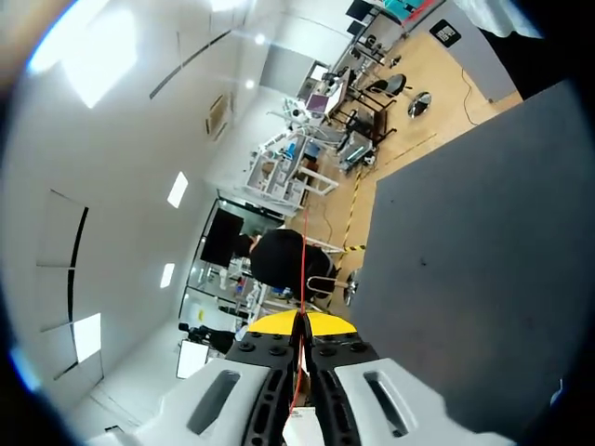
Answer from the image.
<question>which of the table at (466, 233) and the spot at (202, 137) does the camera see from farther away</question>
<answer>the spot at (202, 137)</answer>
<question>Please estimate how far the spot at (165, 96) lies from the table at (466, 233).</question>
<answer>2.71 m</answer>
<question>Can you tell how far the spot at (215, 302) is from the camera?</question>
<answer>5.16 m</answer>
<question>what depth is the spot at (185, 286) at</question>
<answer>4.98 m</answer>
